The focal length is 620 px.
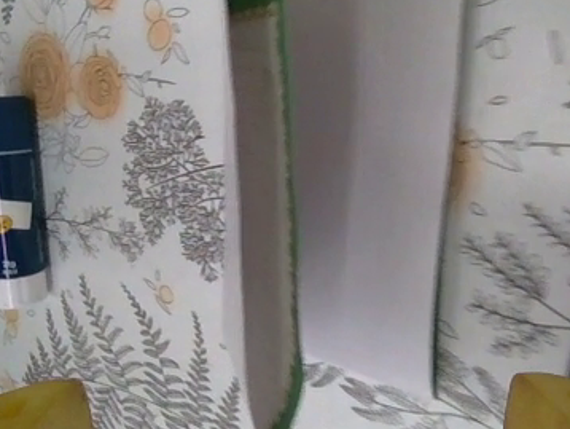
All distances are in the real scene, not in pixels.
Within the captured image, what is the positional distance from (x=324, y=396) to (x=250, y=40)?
0.127 metres

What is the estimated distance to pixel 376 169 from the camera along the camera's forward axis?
0.186 meters

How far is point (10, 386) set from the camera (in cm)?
34.6

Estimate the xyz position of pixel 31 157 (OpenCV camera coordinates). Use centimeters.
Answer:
(-11.7, -2.7, 28.5)

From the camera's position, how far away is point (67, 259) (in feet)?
0.960

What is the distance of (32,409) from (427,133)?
127 millimetres

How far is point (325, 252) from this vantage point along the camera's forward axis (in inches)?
7.99

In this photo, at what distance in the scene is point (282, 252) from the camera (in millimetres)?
146

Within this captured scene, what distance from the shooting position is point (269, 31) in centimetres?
13.4

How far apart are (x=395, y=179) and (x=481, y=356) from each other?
5.5 cm

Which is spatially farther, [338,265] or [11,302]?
[11,302]

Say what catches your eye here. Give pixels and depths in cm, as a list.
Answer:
- glue stick (8, 203): 28.0 cm

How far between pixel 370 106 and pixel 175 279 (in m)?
0.111

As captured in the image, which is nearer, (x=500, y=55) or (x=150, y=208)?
(x=500, y=55)

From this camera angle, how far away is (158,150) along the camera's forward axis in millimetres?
243

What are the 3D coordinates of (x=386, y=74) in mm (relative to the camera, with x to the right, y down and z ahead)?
(29, -41, 179)

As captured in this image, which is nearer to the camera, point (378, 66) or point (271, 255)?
point (271, 255)

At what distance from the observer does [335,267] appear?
0.202 meters
